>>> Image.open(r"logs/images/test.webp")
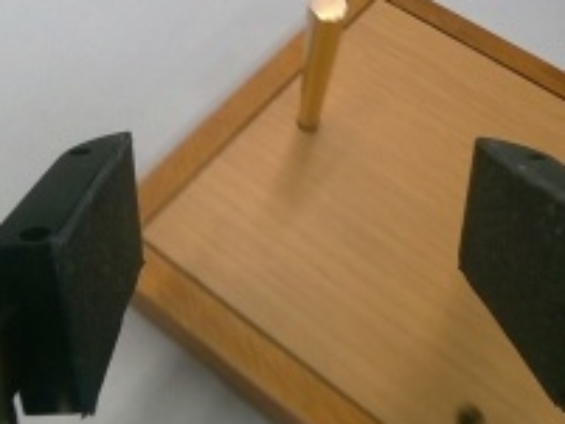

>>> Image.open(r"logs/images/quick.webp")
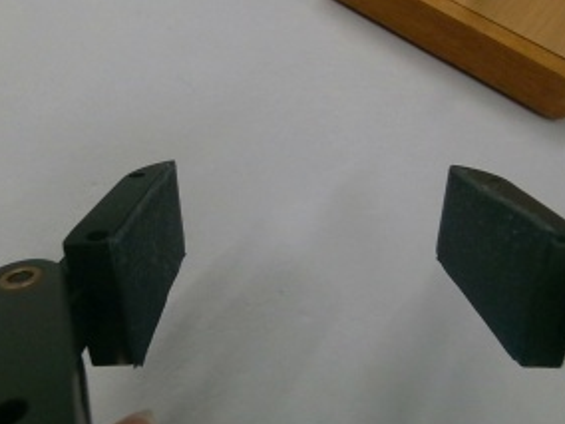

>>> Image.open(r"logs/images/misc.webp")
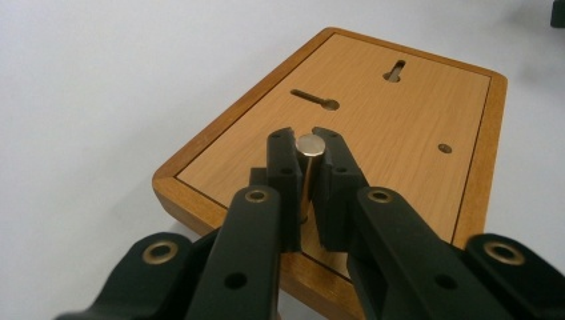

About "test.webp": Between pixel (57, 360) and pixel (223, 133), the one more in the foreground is pixel (57, 360).
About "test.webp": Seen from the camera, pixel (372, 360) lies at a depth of 12.4 cm.
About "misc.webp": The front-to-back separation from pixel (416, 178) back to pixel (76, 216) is 3.0 cm.
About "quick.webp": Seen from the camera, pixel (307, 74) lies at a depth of 17.6 cm.
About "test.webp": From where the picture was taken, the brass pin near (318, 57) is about 13.5 cm away.
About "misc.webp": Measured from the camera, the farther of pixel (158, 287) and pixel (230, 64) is pixel (230, 64).
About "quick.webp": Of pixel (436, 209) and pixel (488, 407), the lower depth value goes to pixel (488, 407).
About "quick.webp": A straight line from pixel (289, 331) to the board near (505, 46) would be 13.2 cm long.
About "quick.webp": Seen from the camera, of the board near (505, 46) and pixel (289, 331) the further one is the board near (505, 46).
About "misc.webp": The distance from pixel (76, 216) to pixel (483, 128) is 20.9 cm.
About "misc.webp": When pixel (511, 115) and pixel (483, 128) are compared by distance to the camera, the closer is pixel (483, 128).
